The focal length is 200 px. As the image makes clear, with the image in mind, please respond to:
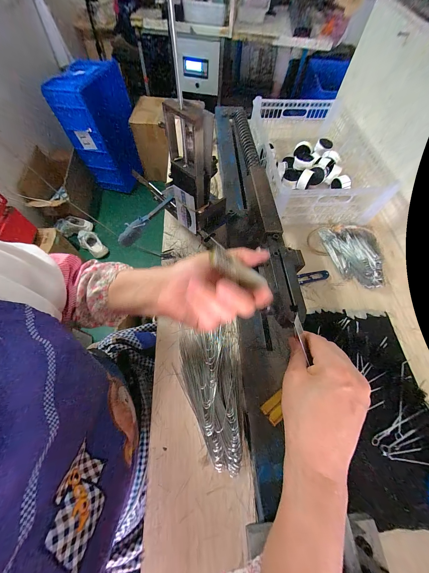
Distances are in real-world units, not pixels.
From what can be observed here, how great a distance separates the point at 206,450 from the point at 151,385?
14.3 centimetres

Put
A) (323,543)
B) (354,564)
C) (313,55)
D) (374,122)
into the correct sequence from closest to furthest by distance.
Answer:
(323,543) < (354,564) < (374,122) < (313,55)

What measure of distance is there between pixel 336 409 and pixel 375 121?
0.740m

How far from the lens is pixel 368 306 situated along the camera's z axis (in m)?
0.428

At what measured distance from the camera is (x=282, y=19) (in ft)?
3.648

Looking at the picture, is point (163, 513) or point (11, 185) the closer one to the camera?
point (163, 513)

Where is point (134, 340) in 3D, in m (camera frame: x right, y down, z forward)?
(-0.179, 0.121, 0.451)

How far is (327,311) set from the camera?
1.365ft

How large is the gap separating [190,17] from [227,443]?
186.2cm

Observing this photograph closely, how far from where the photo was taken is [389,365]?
1.167 feet

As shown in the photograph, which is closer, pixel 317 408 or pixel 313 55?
pixel 317 408

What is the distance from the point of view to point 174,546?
27.4cm

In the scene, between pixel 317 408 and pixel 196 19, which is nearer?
pixel 317 408

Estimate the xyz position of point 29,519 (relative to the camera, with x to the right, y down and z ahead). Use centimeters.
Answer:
(-12.1, 15.1, 13.1)

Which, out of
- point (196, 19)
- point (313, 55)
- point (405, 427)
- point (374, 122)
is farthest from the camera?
point (313, 55)

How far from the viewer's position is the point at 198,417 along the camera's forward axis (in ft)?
1.072

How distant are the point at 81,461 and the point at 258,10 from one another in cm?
182.8

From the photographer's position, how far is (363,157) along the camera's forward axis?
1.714ft

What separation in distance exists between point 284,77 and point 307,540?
229.1cm

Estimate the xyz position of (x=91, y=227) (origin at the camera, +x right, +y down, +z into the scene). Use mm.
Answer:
(-800, -385, 1312)

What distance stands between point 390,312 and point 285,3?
5.466 ft

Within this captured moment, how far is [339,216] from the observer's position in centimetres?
51.7

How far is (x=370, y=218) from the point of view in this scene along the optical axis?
1.660ft
